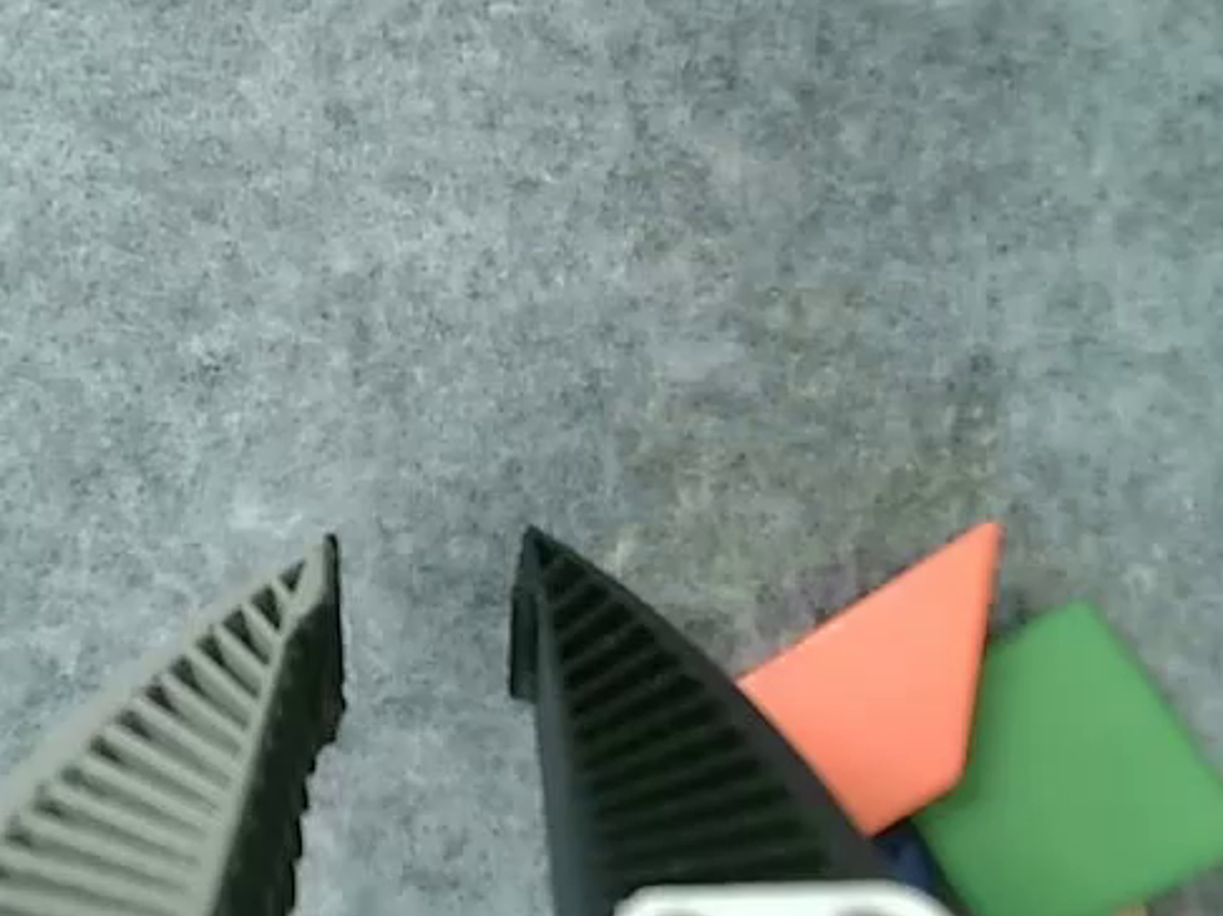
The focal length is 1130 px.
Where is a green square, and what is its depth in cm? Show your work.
Position in the image: (1085, 806)
Endpoints: (942, 867), (1174, 712)
Size in pixels = √((1174 - 942)² + (867 - 712)²) = 279 px
True size ≈ 3.5 cm
Distance = focal length × true size / size in pixels = 1130 × 3.5 / 279 = 14.2 cm
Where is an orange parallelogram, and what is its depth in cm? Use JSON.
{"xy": [874, 693], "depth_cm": 14.9}
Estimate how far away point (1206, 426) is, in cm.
16.9
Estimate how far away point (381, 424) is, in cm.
16.7
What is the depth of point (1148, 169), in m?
0.173
